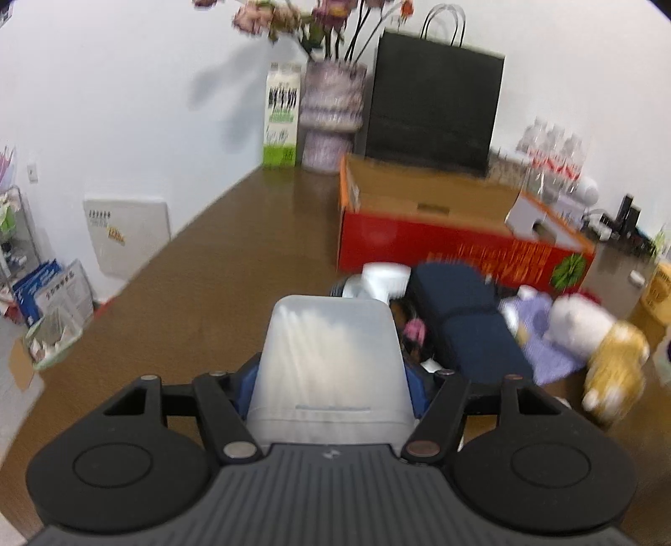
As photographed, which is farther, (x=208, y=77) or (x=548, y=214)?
(x=208, y=77)

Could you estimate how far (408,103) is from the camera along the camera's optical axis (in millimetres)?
539

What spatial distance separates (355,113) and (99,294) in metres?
1.306

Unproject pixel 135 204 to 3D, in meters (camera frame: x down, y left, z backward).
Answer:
(-0.253, 0.647, -0.857)

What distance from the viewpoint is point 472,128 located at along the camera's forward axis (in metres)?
0.539

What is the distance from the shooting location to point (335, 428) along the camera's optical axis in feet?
0.297

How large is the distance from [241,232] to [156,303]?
0.508ft

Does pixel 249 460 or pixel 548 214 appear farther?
pixel 548 214

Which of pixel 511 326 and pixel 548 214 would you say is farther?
pixel 548 214

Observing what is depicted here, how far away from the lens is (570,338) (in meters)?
0.227

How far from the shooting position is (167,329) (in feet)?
0.764

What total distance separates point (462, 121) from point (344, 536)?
0.670 metres

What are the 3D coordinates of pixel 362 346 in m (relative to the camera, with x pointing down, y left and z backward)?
(0.025, -0.012, -0.121)

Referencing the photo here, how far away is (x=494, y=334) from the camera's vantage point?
8.33 inches

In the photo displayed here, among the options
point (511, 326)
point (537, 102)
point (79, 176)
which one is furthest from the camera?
point (79, 176)

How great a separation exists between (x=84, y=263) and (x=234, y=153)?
913mm

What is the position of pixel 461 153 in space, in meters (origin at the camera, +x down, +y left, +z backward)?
(-0.266, -0.267, -0.573)

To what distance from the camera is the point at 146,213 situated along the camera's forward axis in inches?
34.32

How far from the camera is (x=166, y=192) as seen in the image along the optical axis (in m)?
0.834

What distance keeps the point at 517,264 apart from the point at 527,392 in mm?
274

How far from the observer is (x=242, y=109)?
26.91 inches

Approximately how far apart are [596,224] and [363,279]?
0.770 m

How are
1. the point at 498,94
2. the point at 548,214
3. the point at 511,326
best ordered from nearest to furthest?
the point at 511,326 → the point at 548,214 → the point at 498,94
